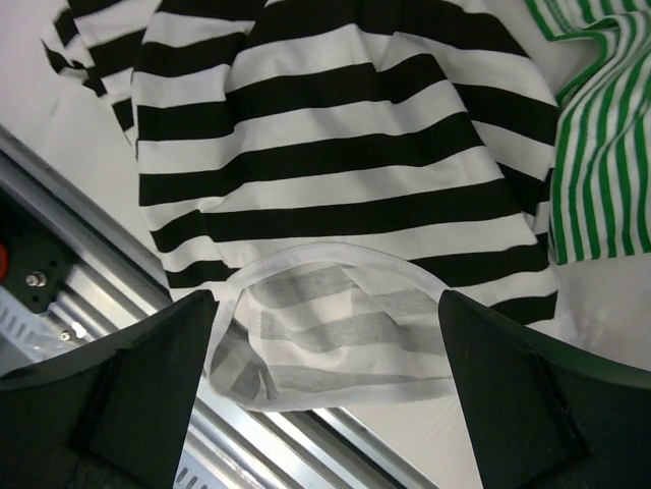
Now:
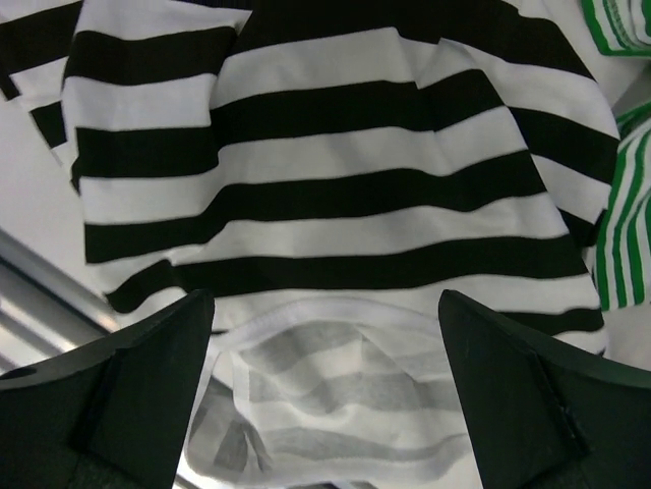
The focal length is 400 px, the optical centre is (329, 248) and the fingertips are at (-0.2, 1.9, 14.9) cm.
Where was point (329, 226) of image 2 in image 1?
[317, 182]
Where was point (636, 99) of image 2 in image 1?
[576, 73]
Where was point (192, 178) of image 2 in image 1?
[214, 141]
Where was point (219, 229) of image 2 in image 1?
[236, 187]
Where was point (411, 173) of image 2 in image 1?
[377, 137]
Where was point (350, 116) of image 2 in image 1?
[328, 94]
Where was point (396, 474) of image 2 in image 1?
[372, 395]
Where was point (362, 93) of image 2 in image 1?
[336, 76]
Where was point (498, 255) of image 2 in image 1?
[452, 204]
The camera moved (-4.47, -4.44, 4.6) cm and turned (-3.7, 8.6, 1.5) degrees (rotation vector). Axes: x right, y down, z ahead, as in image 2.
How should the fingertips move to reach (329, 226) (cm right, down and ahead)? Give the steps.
In image 1: (317, 182)
Lens distortion: small
Corrected for the turn = (317, 182) rotated by (3.7, -8.6, -1.5) degrees = (253, 155)
Parallax in x = 253 - 329 = -76 px
Pixels from centre = 253 - 329 = -76 px
Depth = (focal length · move right - pixels from centre · move ahead) / parallax = (400 · (-4.47) - (-76) · 4.6) / (-76) = (-1788 - (-349.6)) / (-76) = -1438.4 / (-76) = 18.9 cm
Right of the camera = (x - centre x) · depth / focal length = (329 - 329) · 18.9 / 400 = 0.0 cm
Down from the camera = (y - centre y) · depth / focal length = (226 - 248) · 18.9 / 400 = -1.0 cm
Offset = (right, down, depth) - fingertips = (0.0, -1.0, 18.9) - (-0.2, 1.9, 14.9) = (0.2, -2.9, 4.0) cm
Would closing now pinch that exact spot? no
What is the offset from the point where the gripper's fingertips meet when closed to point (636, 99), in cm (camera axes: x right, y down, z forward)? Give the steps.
In image 1: (576, 73)
Lens distortion: small
Corrected for the turn = (576, 73) rotated by (3.7, -8.6, -1.5) degrees = (501, 51)
Parallax in x = 501 - 636 = -135 px
Pixels from centre = 501 - 329 = 172 px
Depth = (focal length · move right - pixels from centre · move ahead) / parallax = (400 · (-4.47) - 172 · 4.6) / (-135) = (-1788 - 791.2) / (-135) = -2579.2 / (-135) = 19.1 cm
Right of the camera ≈ 14.9 cm
Down from the camera ≈ -7.2 cm
Offset = (right, down, depth) - fingertips = (14.9, -7.2, 19.1) - (-0.2, 1.9, 14.9) = (15.1, -9.1, 4.2) cm
Would closing now pinch that exact spot? no
